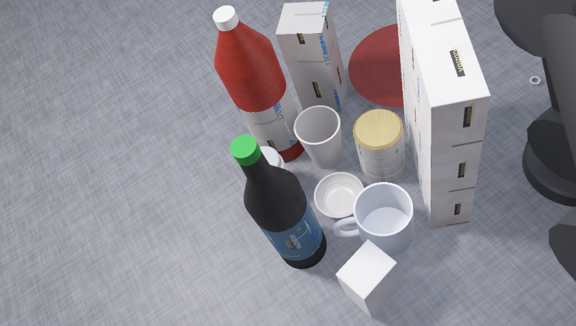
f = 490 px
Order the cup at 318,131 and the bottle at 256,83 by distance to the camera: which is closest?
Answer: The bottle
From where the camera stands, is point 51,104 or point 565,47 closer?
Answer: Point 565,47
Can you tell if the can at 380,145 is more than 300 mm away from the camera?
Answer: Yep
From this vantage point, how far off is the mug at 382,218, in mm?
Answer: 766 mm
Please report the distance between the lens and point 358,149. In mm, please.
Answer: 745 mm
